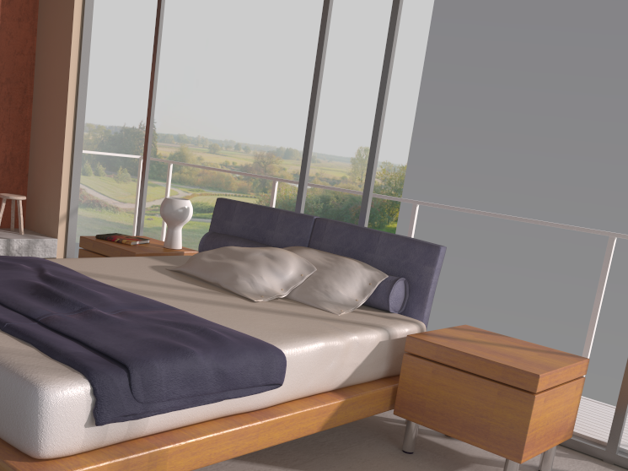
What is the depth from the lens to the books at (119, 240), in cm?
518.2
